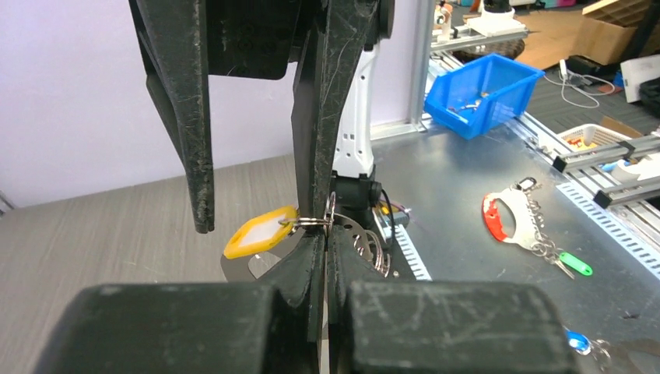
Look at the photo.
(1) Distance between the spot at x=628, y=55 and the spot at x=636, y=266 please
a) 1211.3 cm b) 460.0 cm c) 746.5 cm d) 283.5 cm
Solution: d
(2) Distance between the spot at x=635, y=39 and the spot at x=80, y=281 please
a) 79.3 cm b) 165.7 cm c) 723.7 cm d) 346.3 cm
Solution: d
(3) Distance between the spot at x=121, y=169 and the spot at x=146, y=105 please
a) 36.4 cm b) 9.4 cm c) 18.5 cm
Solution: c
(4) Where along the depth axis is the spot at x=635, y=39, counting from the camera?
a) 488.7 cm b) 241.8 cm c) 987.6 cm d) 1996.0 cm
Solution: b
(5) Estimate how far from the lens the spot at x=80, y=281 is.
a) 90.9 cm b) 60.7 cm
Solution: b
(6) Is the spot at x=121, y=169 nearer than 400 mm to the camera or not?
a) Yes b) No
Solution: b
